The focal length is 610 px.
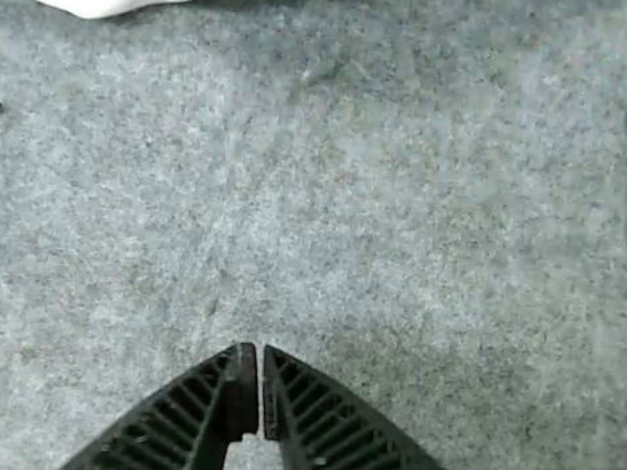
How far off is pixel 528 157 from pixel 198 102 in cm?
8.2

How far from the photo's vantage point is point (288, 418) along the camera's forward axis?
0.101 m

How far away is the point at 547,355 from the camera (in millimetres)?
134

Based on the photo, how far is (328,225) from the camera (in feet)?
0.481

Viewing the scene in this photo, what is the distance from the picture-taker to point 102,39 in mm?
168

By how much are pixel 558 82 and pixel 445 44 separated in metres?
0.027

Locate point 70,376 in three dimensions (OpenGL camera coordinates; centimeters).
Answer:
(-6.1, -3.5, -14.8)

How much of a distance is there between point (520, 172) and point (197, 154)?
78 millimetres

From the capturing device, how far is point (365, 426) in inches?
3.88

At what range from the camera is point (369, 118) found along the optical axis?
5.95 inches

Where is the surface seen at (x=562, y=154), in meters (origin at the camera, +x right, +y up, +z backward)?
(0.056, 0.018, -0.142)

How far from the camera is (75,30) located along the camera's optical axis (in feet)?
0.557

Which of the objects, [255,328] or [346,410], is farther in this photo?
[255,328]

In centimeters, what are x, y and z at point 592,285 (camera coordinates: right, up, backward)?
(6.0, -1.1, -13.6)

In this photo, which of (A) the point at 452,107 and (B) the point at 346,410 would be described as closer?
(B) the point at 346,410

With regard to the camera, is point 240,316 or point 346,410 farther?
point 240,316

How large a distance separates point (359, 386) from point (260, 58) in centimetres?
8.6

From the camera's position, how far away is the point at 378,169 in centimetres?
14.8

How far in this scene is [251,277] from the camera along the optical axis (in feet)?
0.481

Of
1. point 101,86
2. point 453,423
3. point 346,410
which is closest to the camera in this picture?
point 346,410

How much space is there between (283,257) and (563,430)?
71 mm

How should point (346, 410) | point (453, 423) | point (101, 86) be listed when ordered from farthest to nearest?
point (101, 86) → point (453, 423) → point (346, 410)
